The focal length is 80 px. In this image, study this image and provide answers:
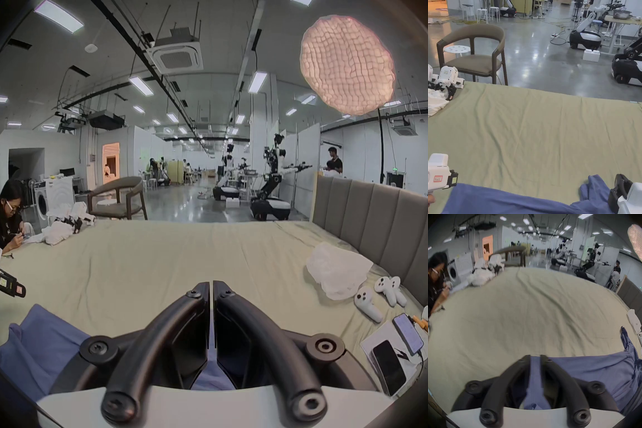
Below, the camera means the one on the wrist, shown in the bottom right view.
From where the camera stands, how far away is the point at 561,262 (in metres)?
2.794

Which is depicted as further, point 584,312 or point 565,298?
point 565,298

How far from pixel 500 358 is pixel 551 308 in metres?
0.244

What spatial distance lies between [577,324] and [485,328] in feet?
1.029

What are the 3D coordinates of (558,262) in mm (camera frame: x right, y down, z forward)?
(1075, -2649, 2815)

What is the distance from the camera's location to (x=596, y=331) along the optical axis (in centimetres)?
24.9

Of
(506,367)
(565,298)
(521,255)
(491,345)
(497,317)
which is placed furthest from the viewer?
(521,255)

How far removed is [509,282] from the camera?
1.398 ft

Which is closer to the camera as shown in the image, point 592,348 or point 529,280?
point 592,348

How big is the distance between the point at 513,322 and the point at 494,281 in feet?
1.257

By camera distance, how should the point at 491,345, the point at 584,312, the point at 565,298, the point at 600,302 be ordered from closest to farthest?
the point at 491,345, the point at 584,312, the point at 565,298, the point at 600,302

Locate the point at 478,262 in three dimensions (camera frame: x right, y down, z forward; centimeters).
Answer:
(-55.2, -57.3, 48.9)

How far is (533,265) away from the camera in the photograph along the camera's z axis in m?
2.903

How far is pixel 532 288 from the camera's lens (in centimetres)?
38.9

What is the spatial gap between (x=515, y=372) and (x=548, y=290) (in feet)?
1.312

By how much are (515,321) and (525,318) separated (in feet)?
0.109

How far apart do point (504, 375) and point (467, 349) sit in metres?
0.197

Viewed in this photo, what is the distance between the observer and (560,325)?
0.251 metres

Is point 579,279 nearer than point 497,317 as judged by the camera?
No

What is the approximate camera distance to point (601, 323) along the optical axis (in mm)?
282

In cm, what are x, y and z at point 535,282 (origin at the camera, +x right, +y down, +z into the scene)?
(0.5, -23.7, 44.9)

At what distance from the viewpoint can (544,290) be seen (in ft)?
1.269

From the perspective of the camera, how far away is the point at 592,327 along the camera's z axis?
10.28 inches
